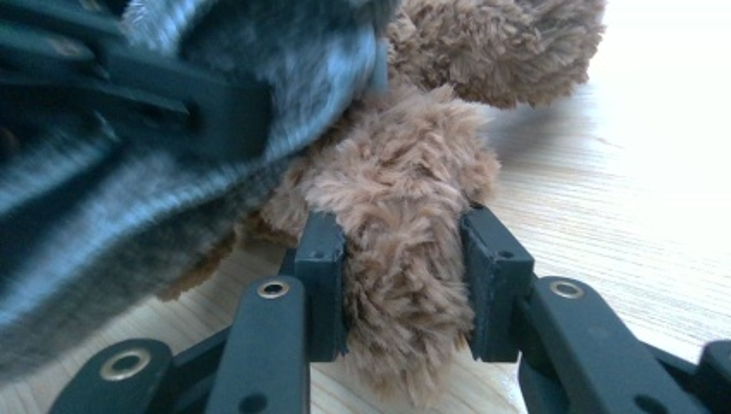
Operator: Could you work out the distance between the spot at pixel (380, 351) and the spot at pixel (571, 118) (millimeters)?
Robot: Roughly 181 millimetres
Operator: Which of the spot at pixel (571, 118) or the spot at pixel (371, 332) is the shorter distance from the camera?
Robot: The spot at pixel (371, 332)
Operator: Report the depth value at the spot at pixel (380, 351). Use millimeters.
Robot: Roughly 82 millimetres
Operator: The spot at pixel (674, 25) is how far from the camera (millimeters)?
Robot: Roughly 225 millimetres
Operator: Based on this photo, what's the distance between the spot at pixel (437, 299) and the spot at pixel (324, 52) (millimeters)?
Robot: Roughly 68 millimetres
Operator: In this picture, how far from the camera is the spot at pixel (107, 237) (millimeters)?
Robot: Roughly 102 millimetres
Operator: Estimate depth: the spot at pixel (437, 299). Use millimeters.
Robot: Roughly 80 millimetres
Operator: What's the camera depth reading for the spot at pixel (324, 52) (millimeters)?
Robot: Roughly 99 millimetres
